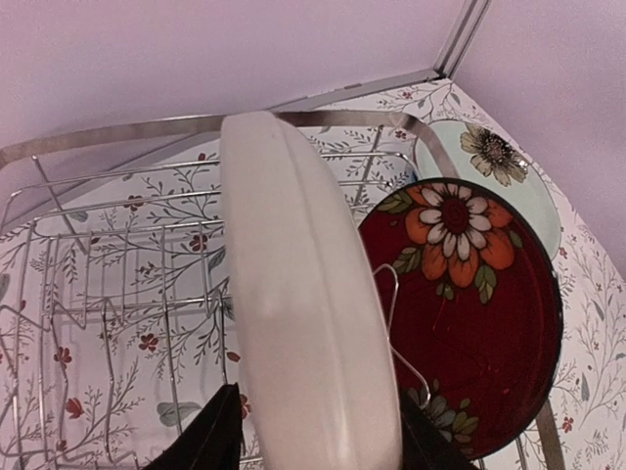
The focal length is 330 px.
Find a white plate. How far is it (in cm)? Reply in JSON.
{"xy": [304, 294], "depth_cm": 6.7}
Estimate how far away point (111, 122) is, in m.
0.261
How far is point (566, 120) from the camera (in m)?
0.385
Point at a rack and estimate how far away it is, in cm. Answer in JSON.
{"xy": [102, 134], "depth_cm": 17.1}
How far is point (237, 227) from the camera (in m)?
0.071
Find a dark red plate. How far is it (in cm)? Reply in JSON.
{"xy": [478, 322], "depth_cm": 14.8}
